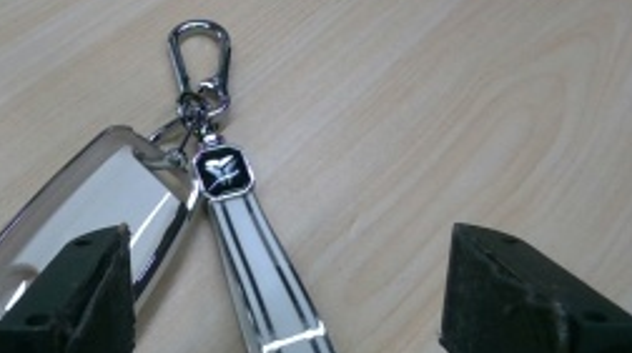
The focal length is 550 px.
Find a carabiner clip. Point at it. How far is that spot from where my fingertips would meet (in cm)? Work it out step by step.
Where the fingertips would meet: pixel (294, 259), depth ~ 11.4 cm
Carabiner clip: pixel (209, 93), depth ~ 18.2 cm
Ahead = object depth - fingertip depth = 18.2 - 11.4 = 6.8 cm
Right of the fingertips ~ -2.3 cm
Down from the fingertips ~ -5.1 cm
Total distance = sqrt(ahead**2 + right**2 + down**2) = sqrt(6.8**2 + (-2.3)**2 + (-5.1)**2) = 8.8 cm
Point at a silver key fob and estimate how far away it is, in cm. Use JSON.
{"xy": [121, 186], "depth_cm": 15.0}
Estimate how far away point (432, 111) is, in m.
0.188
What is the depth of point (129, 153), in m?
0.153
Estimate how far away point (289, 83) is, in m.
0.189
